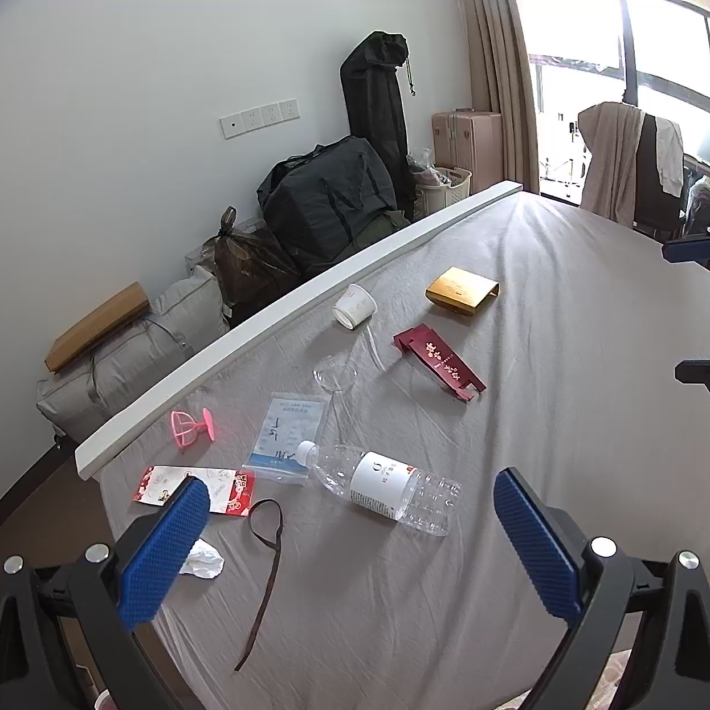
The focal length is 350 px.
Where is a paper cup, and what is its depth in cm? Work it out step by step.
Pixel: (356, 304)
Edges: (341, 323), (367, 291)
Apparent span = √((367 - 341)² + (323 - 291)²) = 41 px
Actual span ≈ 7.3 cm
Distance = focal length · actual span / apparent span = 350 · 7.3 / 41 = 62.3 cm
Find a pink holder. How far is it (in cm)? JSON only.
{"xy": [186, 428], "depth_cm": 50.3}
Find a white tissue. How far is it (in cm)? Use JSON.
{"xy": [204, 562], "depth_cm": 36.7}
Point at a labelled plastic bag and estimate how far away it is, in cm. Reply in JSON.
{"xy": [255, 271], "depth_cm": 117.7}
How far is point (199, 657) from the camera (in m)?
0.29
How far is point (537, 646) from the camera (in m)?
0.25
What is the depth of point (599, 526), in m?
0.32
